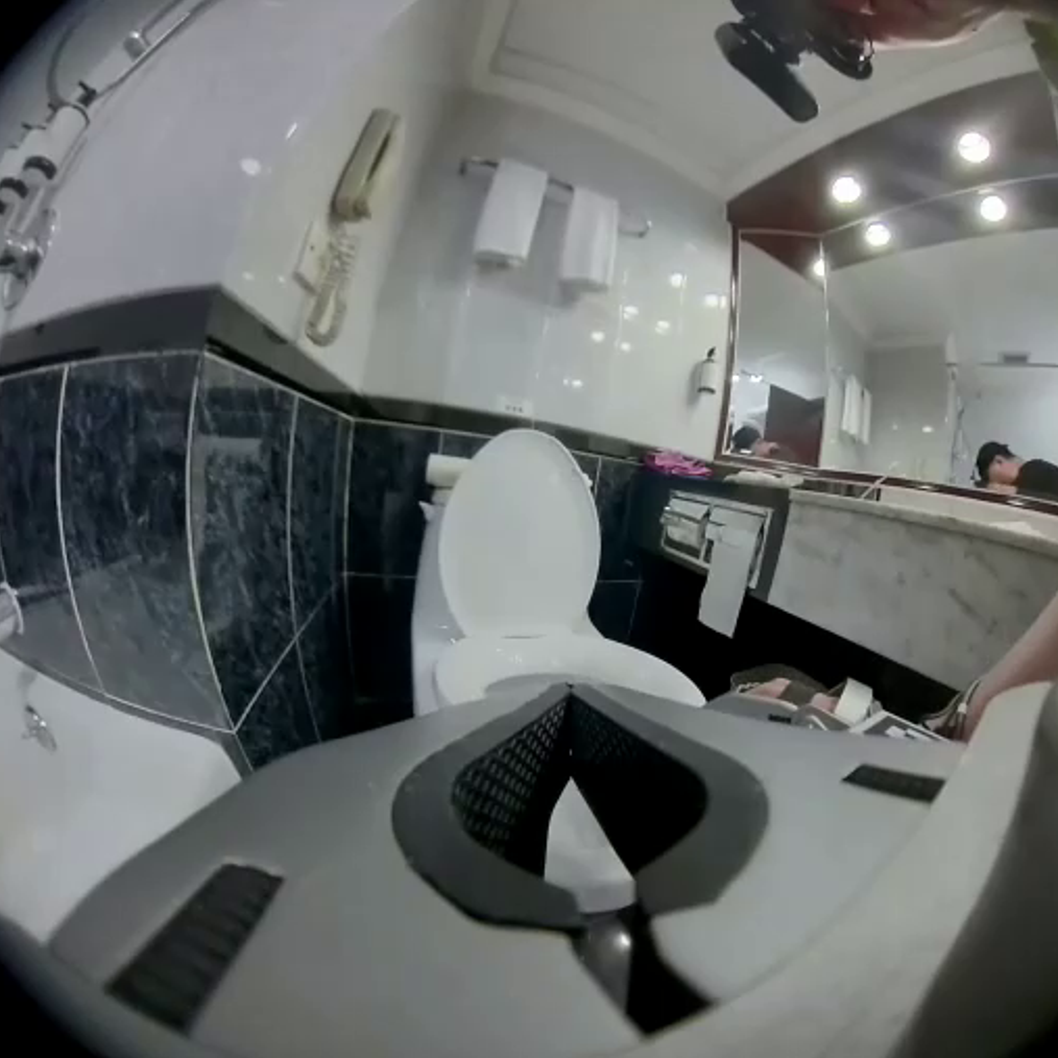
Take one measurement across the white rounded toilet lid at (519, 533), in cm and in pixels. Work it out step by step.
Actual size ≈ 34.2 cm
Edges: (441, 533), (597, 533)
Apparent size = 597 - 441 = 156 px
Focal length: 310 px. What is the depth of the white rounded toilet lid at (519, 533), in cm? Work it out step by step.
Distance from the camera = focal length × actual size / apparent size = 310 × 34.2 / 156 = 68.0 cm
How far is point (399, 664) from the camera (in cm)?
84.3
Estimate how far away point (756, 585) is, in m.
0.580
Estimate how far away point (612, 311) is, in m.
0.859
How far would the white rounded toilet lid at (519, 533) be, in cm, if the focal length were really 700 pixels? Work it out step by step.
Distance from the camera = focal length × actual size / apparent size = 700 × 34.2 / 156 = 153.5 cm
